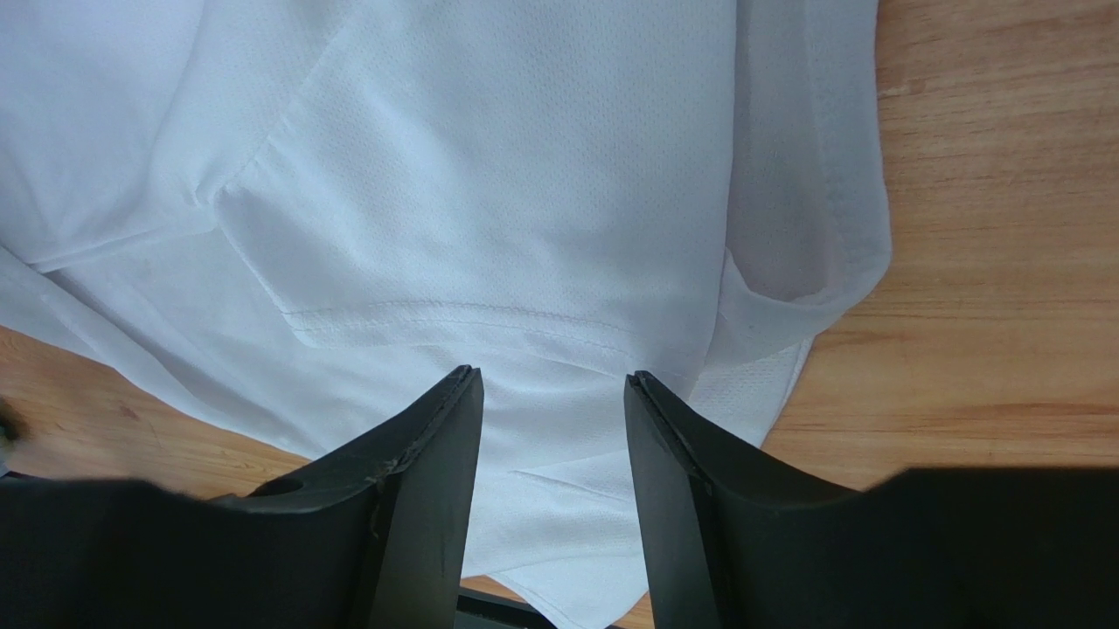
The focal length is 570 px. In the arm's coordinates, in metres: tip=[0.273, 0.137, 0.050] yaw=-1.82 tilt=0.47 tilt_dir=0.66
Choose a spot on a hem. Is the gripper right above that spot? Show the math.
Hem: at (467, 323)
Where the gripper would land: (589, 314)
Gap right in the picture ~ -0.043 m
Gap up in the picture ~ -0.013 m
Picture right, in the arm's axes = (cos(yaw), sin(yaw)) = (cos(-1.82), sin(-1.82)) = (-0.247, -0.969)
Picture up, in the arm's axes = (-sin(yaw), cos(yaw)) = (0.969, -0.247)
Move = gap right * picture right + gap up * picture up = -0.043 * (-0.247, -0.969) + (-0.013) * (0.969, -0.247) = (-0.002, 0.045) m
Goal = tip + move = (0.273, 0.137) + (-0.002, 0.045) = (0.271, 0.182) m
Length of the move = sqrt((-0.002)**2 + 0.045**2) = 0.045 m
Lined up (within 0.02 m)? 0.045 >= 0.02, so no
